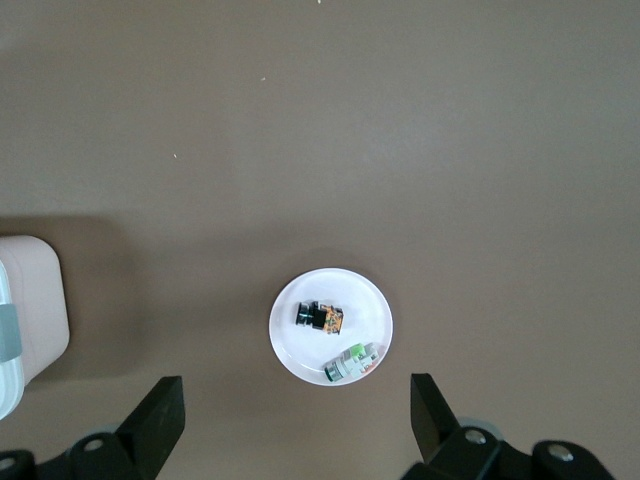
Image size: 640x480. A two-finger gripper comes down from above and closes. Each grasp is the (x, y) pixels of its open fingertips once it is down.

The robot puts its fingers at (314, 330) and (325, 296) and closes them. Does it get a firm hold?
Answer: Yes

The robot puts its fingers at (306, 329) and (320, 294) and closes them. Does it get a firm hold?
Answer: Yes

